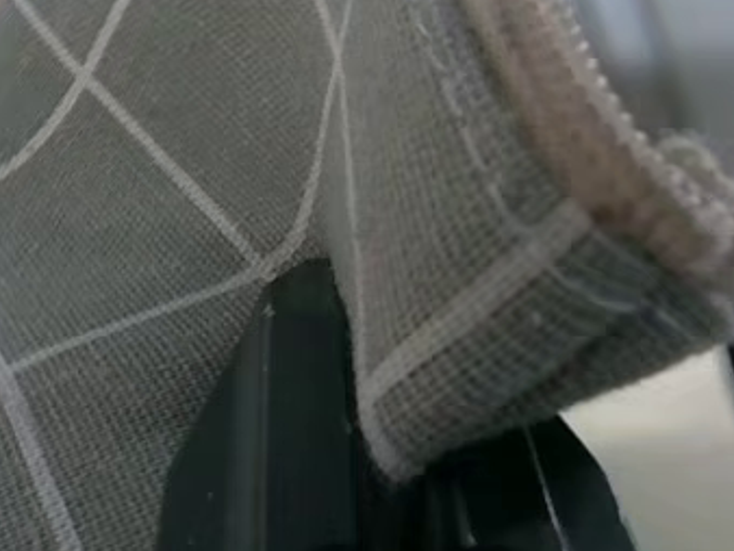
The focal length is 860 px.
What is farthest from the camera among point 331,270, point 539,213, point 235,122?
point 235,122

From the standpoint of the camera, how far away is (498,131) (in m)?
0.059

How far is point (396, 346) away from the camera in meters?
0.063

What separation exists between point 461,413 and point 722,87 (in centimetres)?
4.5

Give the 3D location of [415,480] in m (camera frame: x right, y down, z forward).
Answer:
(0.003, 0.015, 0.065)

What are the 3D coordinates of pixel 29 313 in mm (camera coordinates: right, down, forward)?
(-41, 5, 100)

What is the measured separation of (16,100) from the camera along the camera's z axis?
0.389 ft

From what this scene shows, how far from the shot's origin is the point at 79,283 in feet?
0.333

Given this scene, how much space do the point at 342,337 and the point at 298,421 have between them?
0.011 m

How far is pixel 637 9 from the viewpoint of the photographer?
8.5cm

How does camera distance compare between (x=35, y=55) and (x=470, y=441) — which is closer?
(x=470, y=441)

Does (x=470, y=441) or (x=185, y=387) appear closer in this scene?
(x=470, y=441)

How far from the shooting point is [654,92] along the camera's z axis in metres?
0.085

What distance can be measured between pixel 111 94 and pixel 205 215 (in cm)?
2.5

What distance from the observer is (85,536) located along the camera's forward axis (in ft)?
0.265

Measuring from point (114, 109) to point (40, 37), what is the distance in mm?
21

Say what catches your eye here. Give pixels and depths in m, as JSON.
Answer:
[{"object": "pouch", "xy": [140, 209], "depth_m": 0.105}]

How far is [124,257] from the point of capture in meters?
0.102
